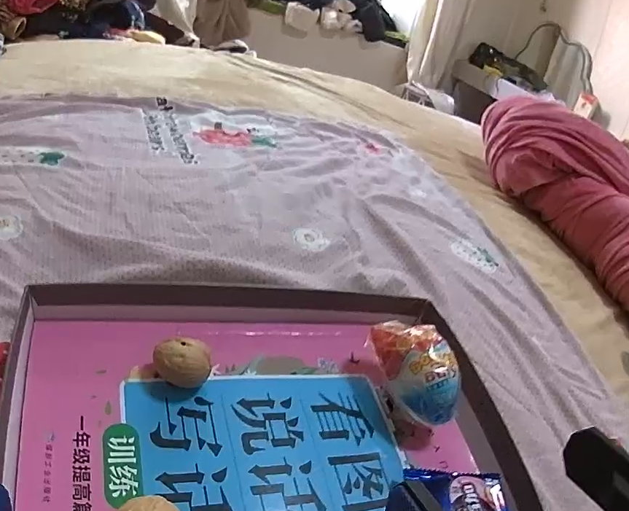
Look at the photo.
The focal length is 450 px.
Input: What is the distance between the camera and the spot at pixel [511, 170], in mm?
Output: 844 millimeters
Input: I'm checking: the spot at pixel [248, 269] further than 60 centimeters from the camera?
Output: no
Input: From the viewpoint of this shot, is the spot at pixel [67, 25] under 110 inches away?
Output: yes
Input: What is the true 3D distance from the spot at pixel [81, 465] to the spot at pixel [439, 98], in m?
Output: 2.775 meters
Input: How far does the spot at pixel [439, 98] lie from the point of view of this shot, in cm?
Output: 257.8 centimeters
